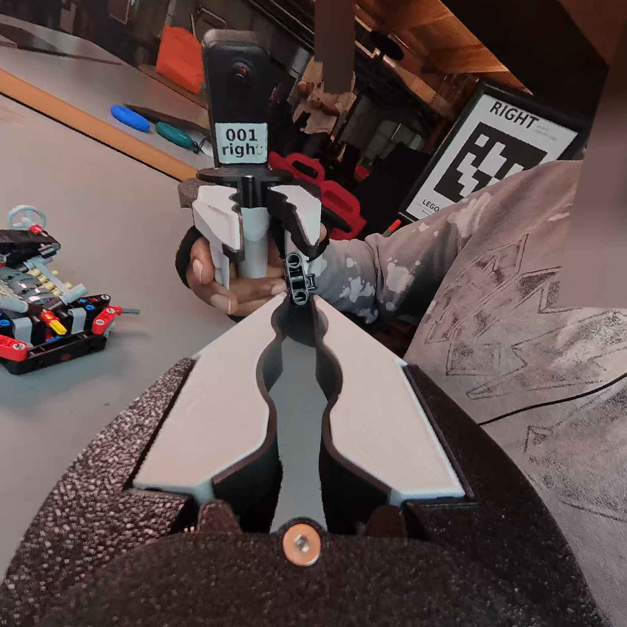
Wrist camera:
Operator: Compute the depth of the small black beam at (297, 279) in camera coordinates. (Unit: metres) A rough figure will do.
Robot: The small black beam at (297, 279) sits about 0.14 m away.
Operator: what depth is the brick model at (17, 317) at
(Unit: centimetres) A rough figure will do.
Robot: About 19 cm from the camera.
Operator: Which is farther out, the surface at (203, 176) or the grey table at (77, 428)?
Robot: I think the surface at (203, 176).
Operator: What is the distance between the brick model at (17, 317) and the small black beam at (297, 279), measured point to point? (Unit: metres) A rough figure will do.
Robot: I get 0.18 m.
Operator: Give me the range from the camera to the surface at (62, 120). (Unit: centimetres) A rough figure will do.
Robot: Estimated at 54 cm.
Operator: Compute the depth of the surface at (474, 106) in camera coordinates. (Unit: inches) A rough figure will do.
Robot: Approximately 29 in.
